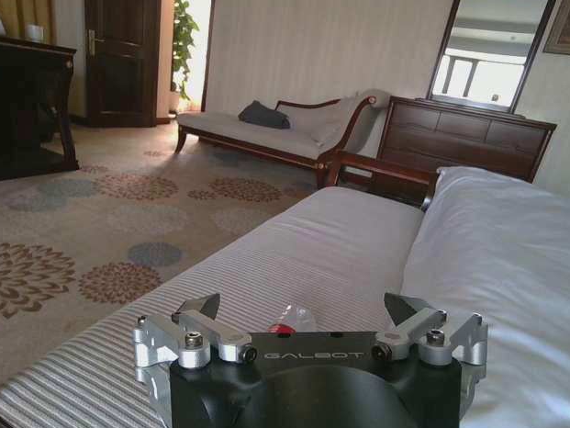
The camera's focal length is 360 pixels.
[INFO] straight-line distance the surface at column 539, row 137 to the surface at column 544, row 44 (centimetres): 81
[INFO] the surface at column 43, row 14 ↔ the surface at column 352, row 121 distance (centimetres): 346
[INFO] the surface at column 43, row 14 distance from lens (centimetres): 376
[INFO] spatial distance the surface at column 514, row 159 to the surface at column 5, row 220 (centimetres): 319
